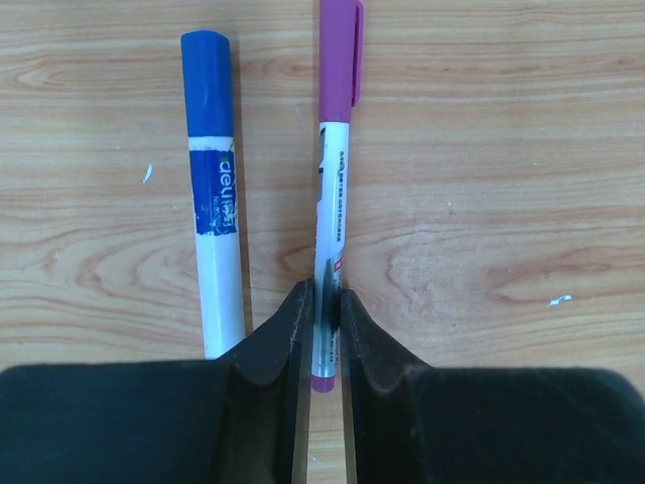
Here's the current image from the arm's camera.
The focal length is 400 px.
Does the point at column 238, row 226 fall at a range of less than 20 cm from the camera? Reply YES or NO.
YES
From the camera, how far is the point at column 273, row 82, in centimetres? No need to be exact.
14 cm
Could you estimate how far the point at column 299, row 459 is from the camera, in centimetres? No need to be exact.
9 cm
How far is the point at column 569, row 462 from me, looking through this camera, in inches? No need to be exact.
1 in
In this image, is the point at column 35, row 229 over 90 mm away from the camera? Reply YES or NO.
YES
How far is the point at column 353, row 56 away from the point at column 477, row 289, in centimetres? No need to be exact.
10 cm
